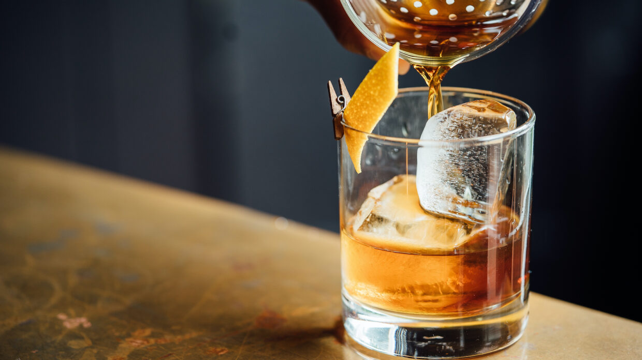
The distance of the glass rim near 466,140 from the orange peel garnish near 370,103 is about 5 cm.
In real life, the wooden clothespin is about 3 cm long.
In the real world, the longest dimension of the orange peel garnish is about 6 cm.
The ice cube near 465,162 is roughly 5 cm across.
